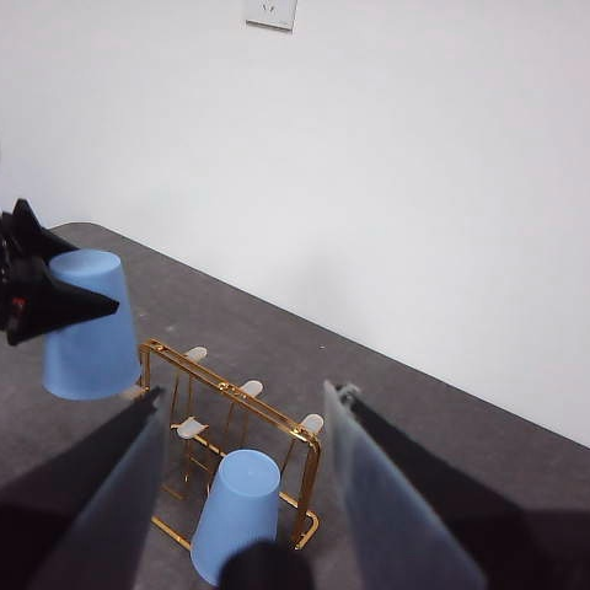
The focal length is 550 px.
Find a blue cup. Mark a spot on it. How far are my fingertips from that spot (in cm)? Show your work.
Where the fingertips would meet: at (257, 400), depth ≈ 13.4 cm
Blue cup: at (239, 516), depth ≈ 47.9 cm
Ahead = object depth − fingertip depth = 47.9 − 13.4 = 34.5 cm
Right of the fingertips ≈ -1.6 cm
Down from the fingertips ≈ 16.7 cm
Straight-line distance = √(ahead² + right² + down²) = √(34.5² + (-1.6)² + 16.7²) = 38.4 cm
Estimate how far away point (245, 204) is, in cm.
97.6
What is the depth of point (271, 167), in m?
0.92
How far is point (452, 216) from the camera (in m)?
0.80
